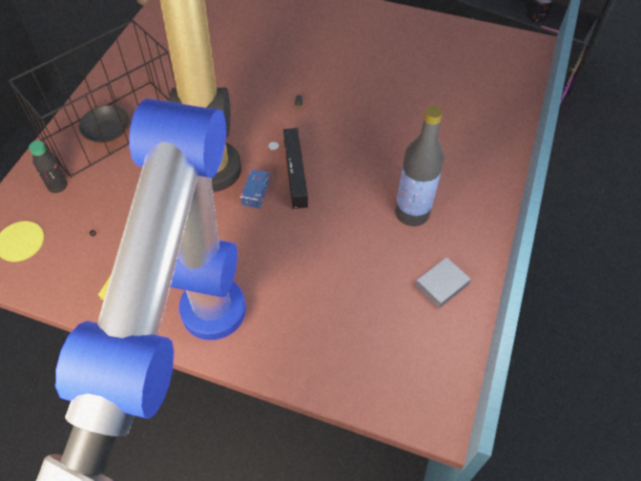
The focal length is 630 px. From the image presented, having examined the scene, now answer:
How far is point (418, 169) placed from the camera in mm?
1201

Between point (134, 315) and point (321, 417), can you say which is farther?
point (321, 417)

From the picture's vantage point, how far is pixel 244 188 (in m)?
1.37

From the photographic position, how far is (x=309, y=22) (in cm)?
173.5

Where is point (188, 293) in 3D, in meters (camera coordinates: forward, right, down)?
(1.127, -0.238, 0.095)

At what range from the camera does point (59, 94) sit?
266.0 cm

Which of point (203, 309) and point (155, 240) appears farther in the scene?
point (203, 309)

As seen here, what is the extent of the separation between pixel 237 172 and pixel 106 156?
12.62 inches

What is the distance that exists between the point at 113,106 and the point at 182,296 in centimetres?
57.7

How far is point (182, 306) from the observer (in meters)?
1.20

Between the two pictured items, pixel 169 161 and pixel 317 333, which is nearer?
pixel 169 161

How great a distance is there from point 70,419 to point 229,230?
673 mm

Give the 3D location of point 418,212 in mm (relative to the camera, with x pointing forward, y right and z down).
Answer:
(1310, 203, -58)

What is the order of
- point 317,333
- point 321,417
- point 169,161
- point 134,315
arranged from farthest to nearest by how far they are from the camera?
point 317,333, point 321,417, point 169,161, point 134,315

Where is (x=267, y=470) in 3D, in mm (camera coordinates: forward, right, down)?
(1805, -152, 659)

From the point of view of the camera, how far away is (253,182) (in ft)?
4.52

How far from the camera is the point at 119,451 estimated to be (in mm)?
1829

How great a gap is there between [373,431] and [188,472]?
90.1 cm

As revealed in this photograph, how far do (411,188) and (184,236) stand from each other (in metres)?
0.49

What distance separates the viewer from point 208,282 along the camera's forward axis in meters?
1.04

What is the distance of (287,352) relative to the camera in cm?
118.8

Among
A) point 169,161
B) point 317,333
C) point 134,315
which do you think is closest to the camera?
point 134,315

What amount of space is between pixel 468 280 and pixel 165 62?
97.0 cm
